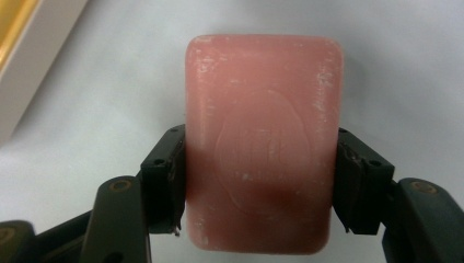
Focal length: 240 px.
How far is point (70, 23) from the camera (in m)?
0.09
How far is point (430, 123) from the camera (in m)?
0.11
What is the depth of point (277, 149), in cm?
7.0
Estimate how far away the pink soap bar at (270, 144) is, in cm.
7.4
